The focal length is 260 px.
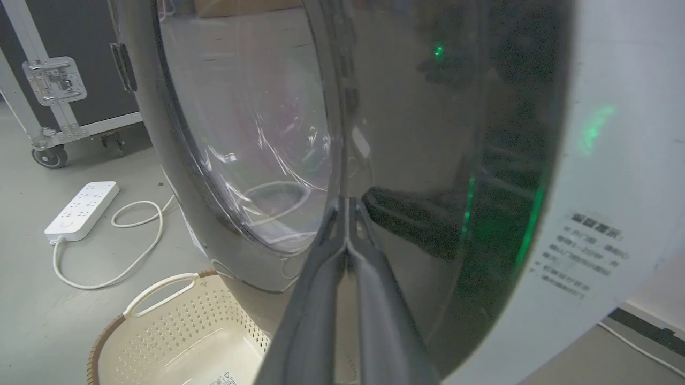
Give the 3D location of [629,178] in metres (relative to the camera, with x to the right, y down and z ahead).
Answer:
(0.124, -0.005, 0.106)

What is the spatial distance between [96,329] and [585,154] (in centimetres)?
78.1

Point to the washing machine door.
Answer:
[428, 134]

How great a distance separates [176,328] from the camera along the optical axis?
1.526 ft

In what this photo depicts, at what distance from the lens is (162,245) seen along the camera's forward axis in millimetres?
694

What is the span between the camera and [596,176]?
11.3 centimetres

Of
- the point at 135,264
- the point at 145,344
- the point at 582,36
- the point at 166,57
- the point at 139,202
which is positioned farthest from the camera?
the point at 139,202

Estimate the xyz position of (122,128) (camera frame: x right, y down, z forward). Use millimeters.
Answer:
(-799, -228, 932)

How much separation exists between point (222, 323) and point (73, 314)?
32.7cm

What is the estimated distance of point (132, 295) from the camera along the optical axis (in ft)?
1.873

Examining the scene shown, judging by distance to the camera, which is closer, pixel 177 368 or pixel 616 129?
pixel 616 129

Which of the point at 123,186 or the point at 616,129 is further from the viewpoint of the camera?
the point at 123,186

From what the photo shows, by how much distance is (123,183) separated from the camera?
894 mm

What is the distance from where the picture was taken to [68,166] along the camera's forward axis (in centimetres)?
94.4

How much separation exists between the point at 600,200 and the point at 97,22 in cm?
118.2

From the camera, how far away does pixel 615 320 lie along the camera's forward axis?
0.599m

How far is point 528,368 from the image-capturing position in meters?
0.178

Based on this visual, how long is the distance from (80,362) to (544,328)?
721mm
